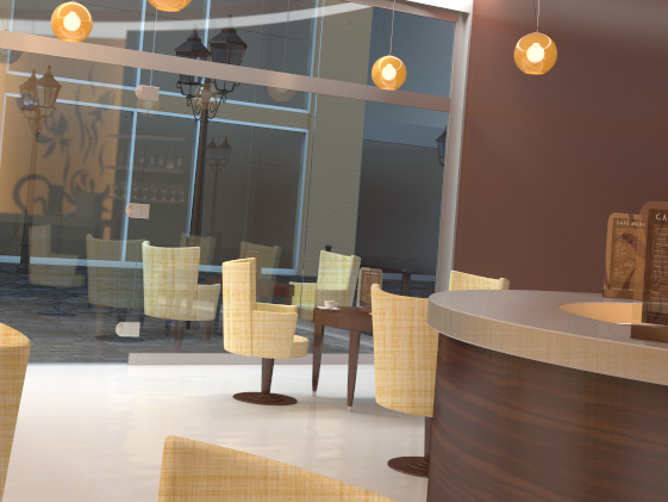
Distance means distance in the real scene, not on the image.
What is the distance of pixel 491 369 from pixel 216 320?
19.5ft

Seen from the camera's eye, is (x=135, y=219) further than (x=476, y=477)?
Yes

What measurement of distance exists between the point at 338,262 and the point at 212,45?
235 centimetres

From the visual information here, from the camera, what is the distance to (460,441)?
3.77m

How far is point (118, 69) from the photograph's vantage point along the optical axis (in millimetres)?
8665

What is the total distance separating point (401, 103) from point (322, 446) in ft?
15.1

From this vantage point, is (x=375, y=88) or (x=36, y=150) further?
(x=375, y=88)

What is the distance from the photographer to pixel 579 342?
3.18 meters

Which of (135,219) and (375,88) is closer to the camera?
(135,219)

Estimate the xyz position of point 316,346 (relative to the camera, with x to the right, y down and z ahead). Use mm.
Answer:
(-140, 726, 8162)

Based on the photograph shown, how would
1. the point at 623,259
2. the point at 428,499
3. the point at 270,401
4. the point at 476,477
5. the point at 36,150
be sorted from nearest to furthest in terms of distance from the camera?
the point at 476,477
the point at 428,499
the point at 623,259
the point at 270,401
the point at 36,150

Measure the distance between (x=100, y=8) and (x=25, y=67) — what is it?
0.81 m

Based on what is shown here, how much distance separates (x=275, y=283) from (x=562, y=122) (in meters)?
2.92

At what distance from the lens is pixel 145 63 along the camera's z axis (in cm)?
878

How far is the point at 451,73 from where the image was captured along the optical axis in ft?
34.4

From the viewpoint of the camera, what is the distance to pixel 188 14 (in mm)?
8960

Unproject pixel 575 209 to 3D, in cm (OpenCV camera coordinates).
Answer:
(207, -36, 916)

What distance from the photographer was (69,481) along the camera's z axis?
17.1ft

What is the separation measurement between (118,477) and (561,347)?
2.88m

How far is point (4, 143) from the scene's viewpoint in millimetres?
8210

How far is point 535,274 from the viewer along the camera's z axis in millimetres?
9573

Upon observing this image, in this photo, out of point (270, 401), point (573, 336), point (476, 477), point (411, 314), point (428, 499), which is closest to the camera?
point (573, 336)

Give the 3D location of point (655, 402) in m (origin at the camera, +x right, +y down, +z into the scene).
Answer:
(0.91, 0.42, 3.07)
